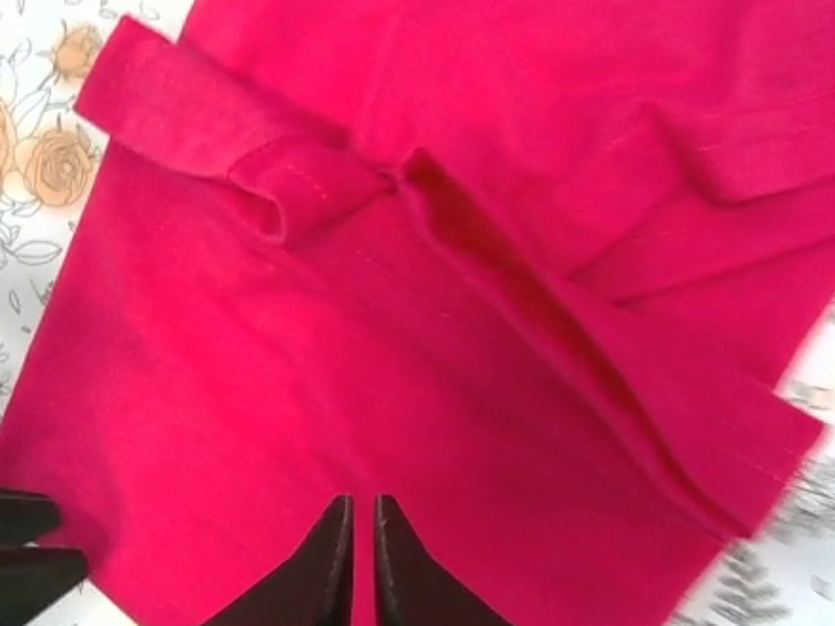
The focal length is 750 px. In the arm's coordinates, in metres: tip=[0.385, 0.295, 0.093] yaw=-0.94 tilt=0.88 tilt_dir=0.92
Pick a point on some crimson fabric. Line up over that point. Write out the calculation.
Crimson fabric: at (475, 238)
Spot straight below the gripper: (440, 476)
Gap right in the picture ≈ 0.013 m
Gap up in the picture ≈ 0.064 m
Picture right, in the arm's axes = (cos(yaw), sin(yaw)) = (cos(-0.94), sin(-0.94)) = (0.590, -0.808)
Picture up, in the arm's axes = (-sin(yaw), cos(yaw)) = (0.808, 0.590)
Move = gap right * picture right + gap up * picture up = 0.013 * (0.590, -0.808) + 0.064 * (0.808, 0.590) = (0.059, 0.027) m
New position = tip + move = (0.385, 0.295) + (0.059, 0.027) = (0.444, 0.322) m
Length of the move = sqrt(0.059^2 + 0.027^2) = 0.065 m
Already lined up (within 0.02 m)? 0.065 >= 0.02, so no
